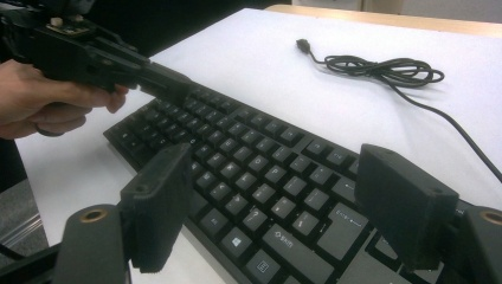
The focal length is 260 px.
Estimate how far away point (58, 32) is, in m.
0.189
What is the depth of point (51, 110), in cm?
22.4
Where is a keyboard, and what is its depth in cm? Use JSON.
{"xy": [276, 220], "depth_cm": 17.7}
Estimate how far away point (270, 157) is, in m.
0.217
